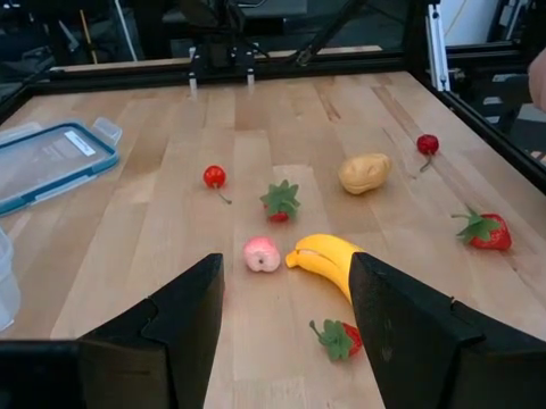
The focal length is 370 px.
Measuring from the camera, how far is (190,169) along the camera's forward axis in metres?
0.454

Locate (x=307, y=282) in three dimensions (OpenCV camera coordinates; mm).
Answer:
(28, 65, 308)

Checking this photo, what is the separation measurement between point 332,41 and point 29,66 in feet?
9.780

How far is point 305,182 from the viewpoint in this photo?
0.425 m

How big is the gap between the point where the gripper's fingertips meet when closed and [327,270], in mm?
191

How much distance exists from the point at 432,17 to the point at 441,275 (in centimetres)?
52.0

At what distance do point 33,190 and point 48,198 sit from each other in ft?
0.058

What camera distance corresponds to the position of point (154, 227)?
1.204 ft

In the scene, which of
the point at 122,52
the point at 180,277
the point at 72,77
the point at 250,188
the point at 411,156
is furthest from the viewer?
the point at 122,52

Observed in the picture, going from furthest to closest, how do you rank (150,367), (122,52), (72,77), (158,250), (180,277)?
1. (122,52)
2. (72,77)
3. (158,250)
4. (180,277)
5. (150,367)

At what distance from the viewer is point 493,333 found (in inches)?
2.47

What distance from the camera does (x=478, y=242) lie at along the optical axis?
0.327 m

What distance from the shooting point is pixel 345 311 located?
0.284 metres

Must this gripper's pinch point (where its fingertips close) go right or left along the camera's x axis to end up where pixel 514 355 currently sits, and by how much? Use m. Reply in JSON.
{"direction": "right", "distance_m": 0.027}

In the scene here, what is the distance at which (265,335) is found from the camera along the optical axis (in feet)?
0.879

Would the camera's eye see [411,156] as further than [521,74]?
No

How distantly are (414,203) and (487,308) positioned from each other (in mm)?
133

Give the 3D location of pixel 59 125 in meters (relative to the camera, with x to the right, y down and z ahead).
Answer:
(-0.324, -0.120, 0.540)

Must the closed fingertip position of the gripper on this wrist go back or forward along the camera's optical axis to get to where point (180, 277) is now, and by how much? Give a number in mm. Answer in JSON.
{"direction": "back", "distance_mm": 23}

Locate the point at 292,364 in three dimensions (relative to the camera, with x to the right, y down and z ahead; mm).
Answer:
(13, 109, 250)

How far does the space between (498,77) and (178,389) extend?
84.3 cm

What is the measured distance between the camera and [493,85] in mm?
732

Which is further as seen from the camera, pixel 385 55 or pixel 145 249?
pixel 385 55

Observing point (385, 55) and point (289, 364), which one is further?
point (385, 55)

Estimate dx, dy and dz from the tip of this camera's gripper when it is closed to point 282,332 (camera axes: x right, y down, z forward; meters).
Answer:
(0.003, 0.074, 0.161)

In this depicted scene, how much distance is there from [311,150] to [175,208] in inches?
7.62

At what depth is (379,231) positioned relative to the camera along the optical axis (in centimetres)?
35.7
